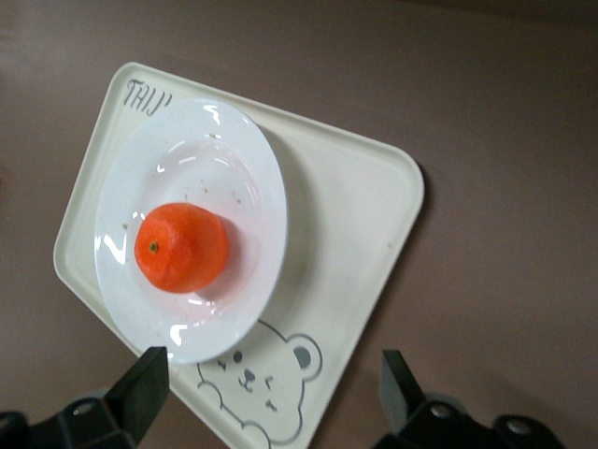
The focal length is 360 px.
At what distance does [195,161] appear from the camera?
355 mm

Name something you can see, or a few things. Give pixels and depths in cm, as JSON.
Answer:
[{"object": "tray", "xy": [346, 215], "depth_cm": 27.3}, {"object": "plate", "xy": [224, 158], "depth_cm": 33.8}]

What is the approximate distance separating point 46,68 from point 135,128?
244mm

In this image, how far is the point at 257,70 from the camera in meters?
0.331

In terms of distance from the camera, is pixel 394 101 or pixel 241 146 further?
pixel 241 146

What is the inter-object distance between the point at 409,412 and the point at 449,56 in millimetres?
236

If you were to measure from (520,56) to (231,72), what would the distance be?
0.242m

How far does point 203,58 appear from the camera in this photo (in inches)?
14.42

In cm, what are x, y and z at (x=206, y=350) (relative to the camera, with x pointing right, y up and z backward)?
(-8.3, -10.9, -31.6)

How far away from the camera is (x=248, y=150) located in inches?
12.47

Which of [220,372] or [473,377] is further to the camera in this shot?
[220,372]

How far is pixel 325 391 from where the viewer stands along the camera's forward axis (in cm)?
26.7

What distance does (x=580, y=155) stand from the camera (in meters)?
0.211

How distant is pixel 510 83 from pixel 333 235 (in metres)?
0.156

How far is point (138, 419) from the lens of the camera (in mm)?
122

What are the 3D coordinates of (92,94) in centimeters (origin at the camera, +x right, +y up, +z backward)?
(-26.5, 16.6, -45.4)

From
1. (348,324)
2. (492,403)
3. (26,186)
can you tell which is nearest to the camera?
(492,403)

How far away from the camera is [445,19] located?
25.5 centimetres
